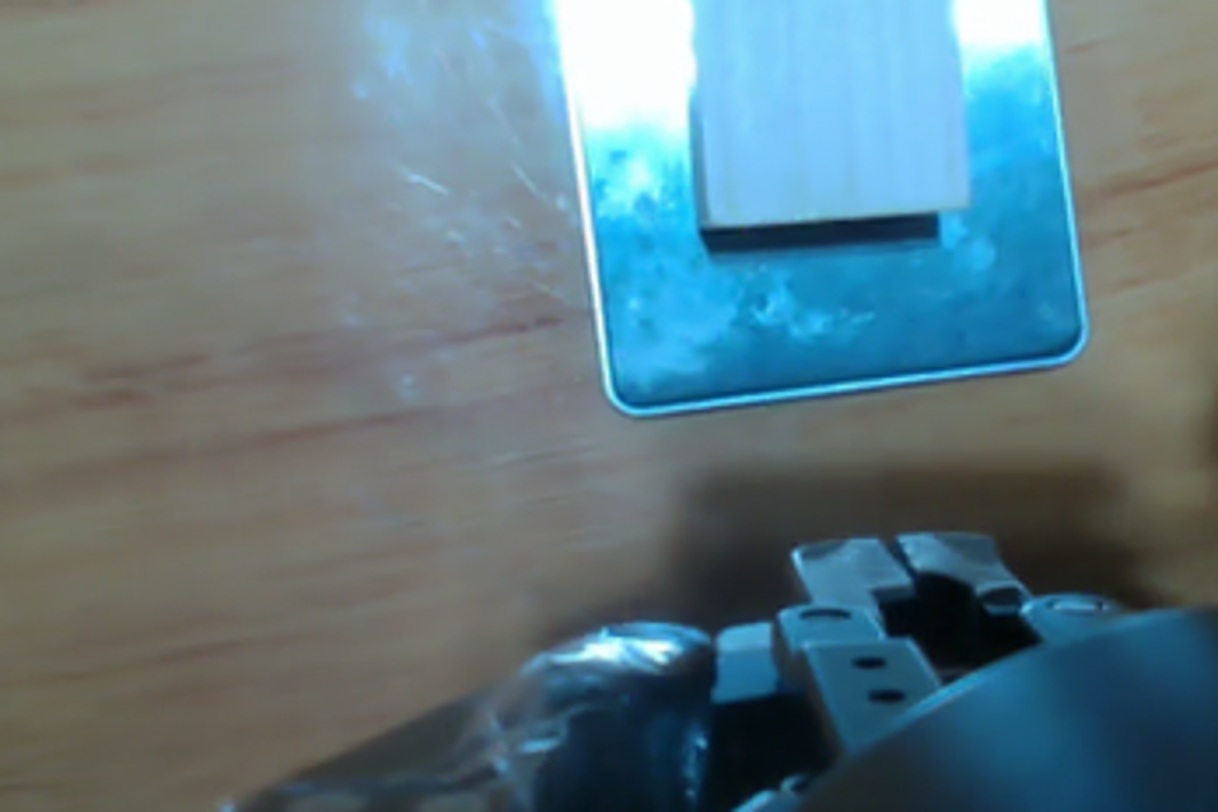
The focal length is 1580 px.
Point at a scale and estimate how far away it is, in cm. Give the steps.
Location: (866, 285)
Edges: (575, 127), (1055, 67)
Apparent size = √((1055 - 575)² + (127 - 67)²) = 484 px
Real size ≈ 10.4 cm
Depth = focal length × real size / apparent size = 1580 × 10.4 / 484 = 34.0 cm
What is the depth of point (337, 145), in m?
0.357
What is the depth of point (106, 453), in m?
0.357
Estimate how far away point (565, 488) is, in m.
0.355
